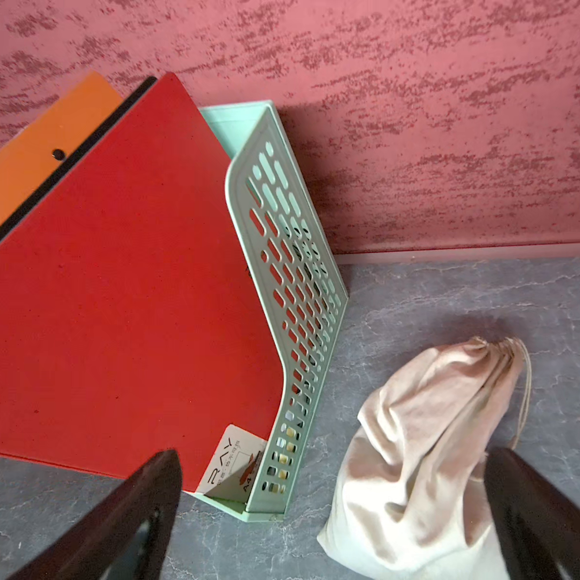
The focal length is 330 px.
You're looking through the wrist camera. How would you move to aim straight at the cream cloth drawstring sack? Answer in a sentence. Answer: That's 5.2 cm to the right and 13.9 cm down.
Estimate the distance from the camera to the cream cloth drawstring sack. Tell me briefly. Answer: 21.3 cm or so.
